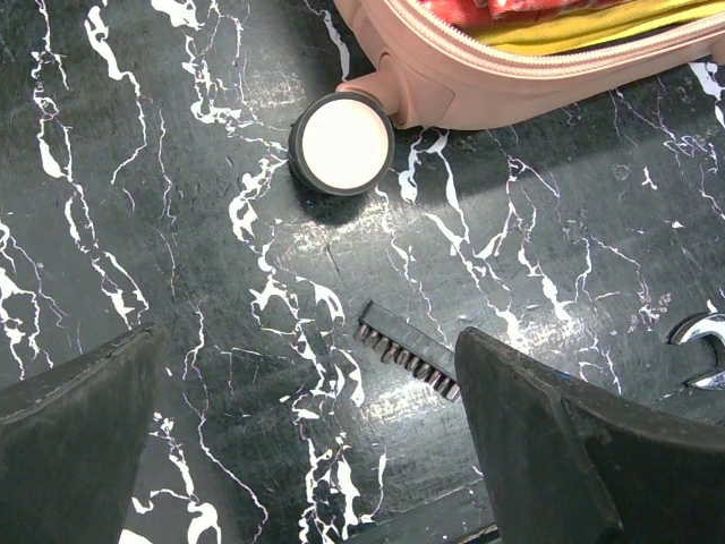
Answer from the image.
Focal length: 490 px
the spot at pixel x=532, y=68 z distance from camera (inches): 8
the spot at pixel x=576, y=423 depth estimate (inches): 3
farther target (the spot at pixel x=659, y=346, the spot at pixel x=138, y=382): spot at pixel x=659, y=346
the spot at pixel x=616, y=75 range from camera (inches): 10
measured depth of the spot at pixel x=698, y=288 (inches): 13
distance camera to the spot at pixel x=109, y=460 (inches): 4
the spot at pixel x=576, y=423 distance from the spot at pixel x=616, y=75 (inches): 9
